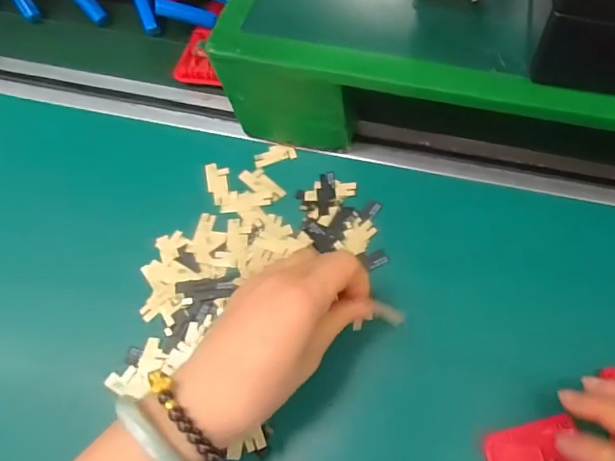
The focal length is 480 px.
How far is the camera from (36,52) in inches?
20.06

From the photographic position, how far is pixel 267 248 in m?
0.383

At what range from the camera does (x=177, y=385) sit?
26.7 cm

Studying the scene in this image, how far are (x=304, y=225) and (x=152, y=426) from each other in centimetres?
17.8

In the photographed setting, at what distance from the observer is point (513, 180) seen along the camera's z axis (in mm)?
373

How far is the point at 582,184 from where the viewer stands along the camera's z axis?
0.365 meters

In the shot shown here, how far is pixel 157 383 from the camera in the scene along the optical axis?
26.3cm

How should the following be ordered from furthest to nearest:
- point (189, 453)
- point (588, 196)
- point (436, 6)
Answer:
point (588, 196), point (436, 6), point (189, 453)

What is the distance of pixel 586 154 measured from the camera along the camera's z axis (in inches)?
16.72

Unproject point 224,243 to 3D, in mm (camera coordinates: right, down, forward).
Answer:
(-59, 8, 391)

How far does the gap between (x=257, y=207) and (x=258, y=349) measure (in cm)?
16.0

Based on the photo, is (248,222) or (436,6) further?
(248,222)

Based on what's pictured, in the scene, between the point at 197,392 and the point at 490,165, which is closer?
the point at 197,392

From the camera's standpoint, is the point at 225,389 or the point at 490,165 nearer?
the point at 225,389

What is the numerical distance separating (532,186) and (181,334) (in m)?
0.290

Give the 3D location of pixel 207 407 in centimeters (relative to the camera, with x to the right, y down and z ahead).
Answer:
(-4.5, 8.4, 25.6)

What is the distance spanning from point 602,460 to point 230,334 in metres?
0.209

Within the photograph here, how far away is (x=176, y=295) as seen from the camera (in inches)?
14.93

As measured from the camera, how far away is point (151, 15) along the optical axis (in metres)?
0.478

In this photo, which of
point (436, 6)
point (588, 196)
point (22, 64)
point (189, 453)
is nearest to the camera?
point (189, 453)

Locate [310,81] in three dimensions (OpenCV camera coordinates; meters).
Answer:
(0.004, -0.104, 0.332)

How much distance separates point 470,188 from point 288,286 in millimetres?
188

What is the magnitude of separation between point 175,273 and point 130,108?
0.525 feet
